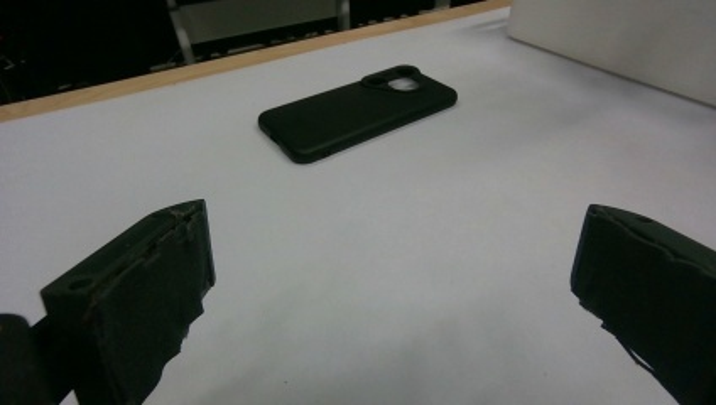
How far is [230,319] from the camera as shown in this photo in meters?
0.172

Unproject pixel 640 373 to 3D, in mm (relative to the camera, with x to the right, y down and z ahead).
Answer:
(119, 72, 152)

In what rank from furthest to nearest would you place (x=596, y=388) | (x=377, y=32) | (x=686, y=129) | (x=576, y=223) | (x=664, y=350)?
(x=377, y=32) > (x=686, y=129) > (x=576, y=223) > (x=596, y=388) > (x=664, y=350)

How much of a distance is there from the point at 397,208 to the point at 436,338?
0.086 meters

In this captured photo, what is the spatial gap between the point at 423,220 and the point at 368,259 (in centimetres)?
4.4

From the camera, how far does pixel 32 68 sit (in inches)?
55.65

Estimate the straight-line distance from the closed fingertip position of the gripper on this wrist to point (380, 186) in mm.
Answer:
132

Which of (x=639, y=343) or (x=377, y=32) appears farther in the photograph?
(x=377, y=32)

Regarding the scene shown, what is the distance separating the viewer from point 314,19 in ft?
5.669

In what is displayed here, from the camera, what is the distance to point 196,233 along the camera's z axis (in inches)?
3.22

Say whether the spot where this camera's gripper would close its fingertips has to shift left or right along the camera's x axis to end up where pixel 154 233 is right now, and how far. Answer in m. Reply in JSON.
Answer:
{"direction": "left", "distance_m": 0.051}

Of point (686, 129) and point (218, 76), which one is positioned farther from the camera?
point (218, 76)

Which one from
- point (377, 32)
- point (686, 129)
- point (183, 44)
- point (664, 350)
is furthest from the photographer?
point (183, 44)

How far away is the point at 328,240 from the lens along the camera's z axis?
20.8 cm

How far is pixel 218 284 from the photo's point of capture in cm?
18.7

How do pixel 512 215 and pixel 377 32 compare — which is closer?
pixel 512 215

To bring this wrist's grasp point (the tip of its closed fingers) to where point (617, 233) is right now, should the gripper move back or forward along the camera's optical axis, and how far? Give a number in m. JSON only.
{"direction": "back", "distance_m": 0.035}

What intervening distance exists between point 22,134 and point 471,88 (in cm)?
39.0

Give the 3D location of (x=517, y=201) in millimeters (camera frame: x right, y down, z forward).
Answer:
(102, 0, 231)

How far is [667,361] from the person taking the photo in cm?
6.8

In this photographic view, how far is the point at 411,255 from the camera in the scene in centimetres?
19.9

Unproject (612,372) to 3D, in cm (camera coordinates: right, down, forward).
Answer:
(10.7, 7.1, 15.2)

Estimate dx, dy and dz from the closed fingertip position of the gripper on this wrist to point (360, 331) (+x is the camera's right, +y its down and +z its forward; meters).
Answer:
(-0.009, 0.053, 0.054)

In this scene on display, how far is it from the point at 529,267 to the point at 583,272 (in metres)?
0.114

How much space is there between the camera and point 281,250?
20.3 centimetres

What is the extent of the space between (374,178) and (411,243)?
2.44 inches

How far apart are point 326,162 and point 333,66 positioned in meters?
0.174
